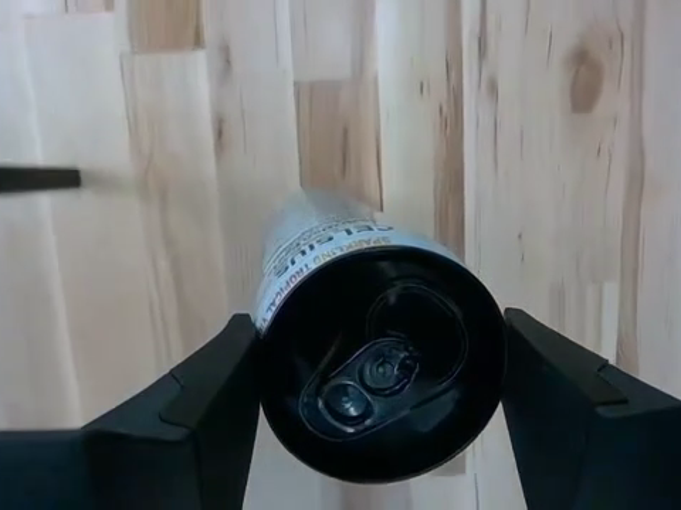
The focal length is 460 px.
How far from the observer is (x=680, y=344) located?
273 millimetres

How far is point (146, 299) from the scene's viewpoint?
251mm

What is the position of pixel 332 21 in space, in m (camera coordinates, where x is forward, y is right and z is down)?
(0.234, -0.004, -0.119)

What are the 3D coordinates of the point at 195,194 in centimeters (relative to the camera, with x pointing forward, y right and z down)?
(24.4, -7.8, -3.2)

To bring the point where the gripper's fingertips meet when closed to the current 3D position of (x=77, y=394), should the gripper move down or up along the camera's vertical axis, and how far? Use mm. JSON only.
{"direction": "down", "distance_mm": 61}

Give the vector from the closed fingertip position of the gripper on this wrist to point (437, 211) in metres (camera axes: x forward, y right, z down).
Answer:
(0.143, 0.047, -0.044)

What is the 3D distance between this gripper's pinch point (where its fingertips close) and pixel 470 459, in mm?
210

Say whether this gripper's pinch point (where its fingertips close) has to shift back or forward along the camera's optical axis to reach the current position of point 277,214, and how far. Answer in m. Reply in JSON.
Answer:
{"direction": "forward", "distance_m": 0.133}

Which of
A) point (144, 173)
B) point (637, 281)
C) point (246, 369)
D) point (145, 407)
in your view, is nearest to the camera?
point (145, 407)

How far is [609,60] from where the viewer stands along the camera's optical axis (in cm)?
24.6

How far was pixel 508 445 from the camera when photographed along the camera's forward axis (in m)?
0.085

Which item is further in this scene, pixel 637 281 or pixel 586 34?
pixel 637 281

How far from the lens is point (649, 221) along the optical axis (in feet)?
0.856

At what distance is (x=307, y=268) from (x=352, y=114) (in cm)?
16.8

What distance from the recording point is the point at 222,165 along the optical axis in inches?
9.53

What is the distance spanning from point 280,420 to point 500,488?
0.797 feet

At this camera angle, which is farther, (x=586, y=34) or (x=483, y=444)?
(x=483, y=444)

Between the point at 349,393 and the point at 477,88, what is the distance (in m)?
0.201

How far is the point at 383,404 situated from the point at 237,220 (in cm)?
17.1

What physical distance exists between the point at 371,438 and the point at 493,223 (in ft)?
0.608

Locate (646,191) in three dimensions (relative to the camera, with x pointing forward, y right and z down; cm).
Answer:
(25.8, 16.8, -3.5)

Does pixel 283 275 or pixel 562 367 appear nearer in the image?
pixel 562 367

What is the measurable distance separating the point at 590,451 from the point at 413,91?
211mm

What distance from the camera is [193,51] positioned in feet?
0.762

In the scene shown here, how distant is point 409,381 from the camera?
0.097 m

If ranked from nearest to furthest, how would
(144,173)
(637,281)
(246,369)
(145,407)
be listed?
(145,407), (246,369), (144,173), (637,281)

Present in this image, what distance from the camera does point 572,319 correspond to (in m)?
0.267
